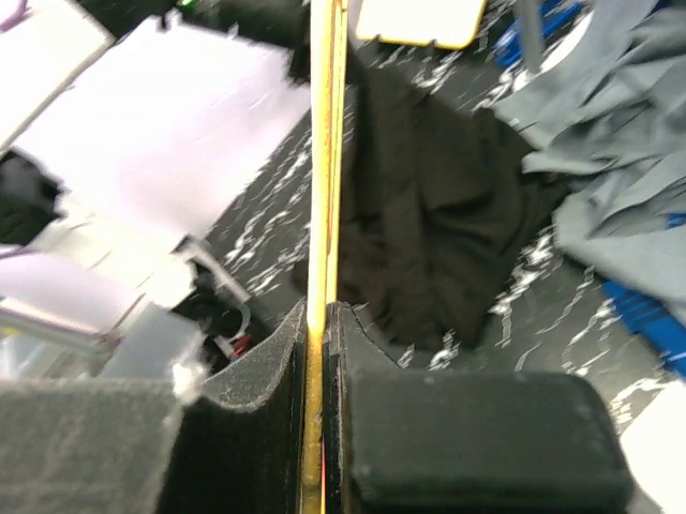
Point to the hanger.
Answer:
(322, 161)

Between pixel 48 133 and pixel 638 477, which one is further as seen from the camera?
pixel 48 133

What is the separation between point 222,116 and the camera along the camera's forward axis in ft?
2.777

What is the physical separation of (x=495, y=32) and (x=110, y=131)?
0.700 meters

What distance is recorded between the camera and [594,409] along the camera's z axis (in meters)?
0.034

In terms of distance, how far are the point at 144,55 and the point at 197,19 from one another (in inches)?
16.96

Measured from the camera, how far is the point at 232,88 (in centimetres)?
83.4

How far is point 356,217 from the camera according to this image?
0.594m

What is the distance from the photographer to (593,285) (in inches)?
18.24

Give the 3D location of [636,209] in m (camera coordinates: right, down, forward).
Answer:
(0.316, -0.056, 0.451)

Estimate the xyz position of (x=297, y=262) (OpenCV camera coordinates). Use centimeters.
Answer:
(-7.8, 0.3, 71.3)

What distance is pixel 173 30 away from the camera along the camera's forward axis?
727 mm

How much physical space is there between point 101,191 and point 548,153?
29.36 inches

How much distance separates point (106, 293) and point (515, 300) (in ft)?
2.567

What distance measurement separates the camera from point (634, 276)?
41.2cm

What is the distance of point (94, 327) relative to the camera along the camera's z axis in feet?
2.879

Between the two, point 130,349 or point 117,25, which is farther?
point 130,349

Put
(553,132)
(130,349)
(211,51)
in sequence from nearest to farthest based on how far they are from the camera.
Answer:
1. (553,132)
2. (211,51)
3. (130,349)
